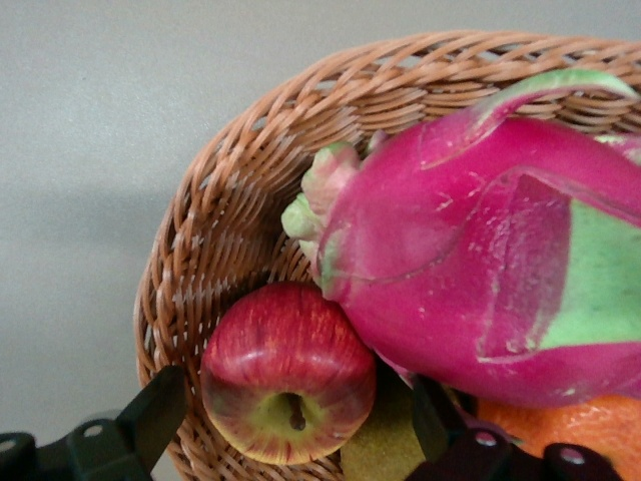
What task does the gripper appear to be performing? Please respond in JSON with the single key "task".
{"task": "reaching for an apple"}

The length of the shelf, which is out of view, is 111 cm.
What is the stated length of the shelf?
111 cm

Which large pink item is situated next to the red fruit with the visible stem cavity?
A dragon fruit

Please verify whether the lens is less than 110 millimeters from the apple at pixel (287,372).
no

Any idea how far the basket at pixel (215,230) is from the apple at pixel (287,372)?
about 66 millimeters

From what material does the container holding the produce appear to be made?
Woven wicker

